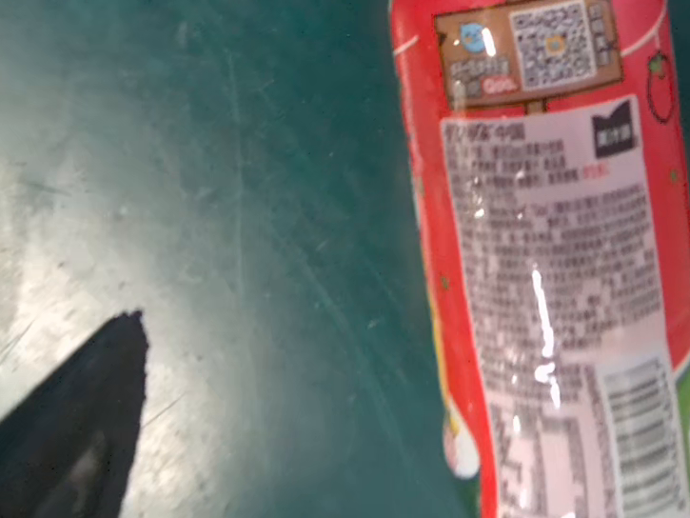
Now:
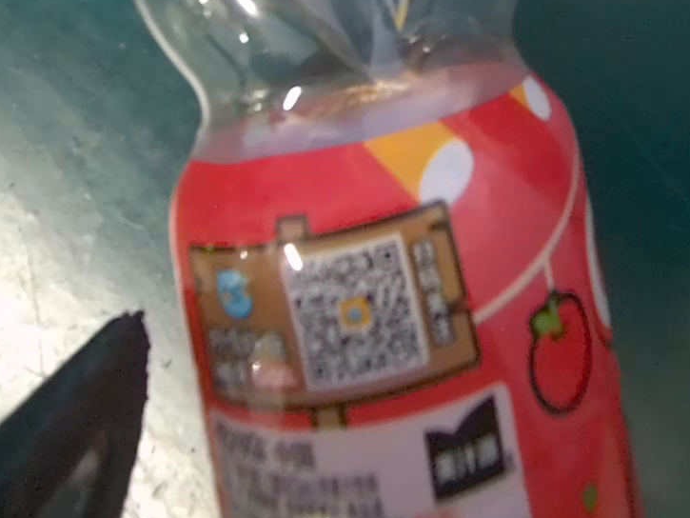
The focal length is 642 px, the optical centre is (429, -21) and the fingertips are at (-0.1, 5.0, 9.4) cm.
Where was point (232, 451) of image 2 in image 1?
[461, 140]
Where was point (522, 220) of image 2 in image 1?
[645, 3]
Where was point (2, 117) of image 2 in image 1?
out of view
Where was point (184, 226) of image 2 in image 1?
[414, 8]
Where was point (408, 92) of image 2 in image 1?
out of view
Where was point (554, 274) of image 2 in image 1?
[659, 41]
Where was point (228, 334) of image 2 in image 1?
[467, 64]
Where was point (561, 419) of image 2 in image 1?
[662, 125]
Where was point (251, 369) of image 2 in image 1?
[483, 83]
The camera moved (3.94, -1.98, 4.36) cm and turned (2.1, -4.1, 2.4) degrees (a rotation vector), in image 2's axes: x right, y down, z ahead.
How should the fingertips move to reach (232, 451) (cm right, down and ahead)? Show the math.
Match in image 1: (461, 140)
Lens distortion: small
With the camera's turn undone = (461, 140) rotated by (-2.1, 4.1, -2.4) degrees = (515, 164)
Disparity in y = 164 − 451 = -287 px
Pixels from centre = 164 − (-21) = 185 px
Depth = (focal length × move down − pixels from centre × move ahead) ÷ disparity = (642 × (-1.98) − 185 × 4.36) ÷ (-287) = (-1271.16 − 806.6) ÷ (-287) = -2077.76 ÷ (-287) = 7.2 cm
Right of the camera ≈ -2.2 cm
Down from the camera ≈ 5.0 cm
Offset = (right, down, depth) − fingertips = (-2.2, 5.0, 7.2) − (-0.1, 5.0, 9.4) = (-2.1, 0.0, -2.2) cm
Would closing now pinch that exact spot? maybe
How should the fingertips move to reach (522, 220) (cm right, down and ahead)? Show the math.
Match in image 1: (645, 3)
Lens distortion: small
With the camera's turn undone = (645, 3) rotated by (-2.1, 4.1, -2.4) degrees = (699, 17)
Disparity in y = 17 − 220 = -203 px
Pixels from centre = 17 − (-21) = 38 px
Depth = (focal length × move down − pixels from centre × move ahead) ÷ disparity = (642 × (-1.98) − 38 × 4.36) ÷ (-203) = (-1271.16 − 165.68) ÷ (-203) = -1436.84 ÷ (-203) = 7.1 cm
Right of the camera ≈ 1.0 cm
Down from the camera ≈ 2.5 cm
Offset = (right, down, depth) − fingertips = (1.0, 2.5, 7.1) − (-0.1, 5.0, 9.4) = (1.1, -2.5, -2.3) cm
Would closing now pinch that exact spot? no
